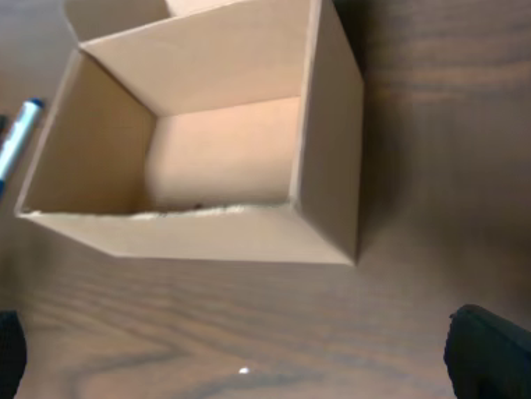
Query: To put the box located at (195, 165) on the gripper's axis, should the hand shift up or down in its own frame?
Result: down
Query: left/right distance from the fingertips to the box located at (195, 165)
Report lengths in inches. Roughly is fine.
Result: 1 inch left
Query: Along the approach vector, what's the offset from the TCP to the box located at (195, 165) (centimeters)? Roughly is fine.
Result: about 26 centimeters
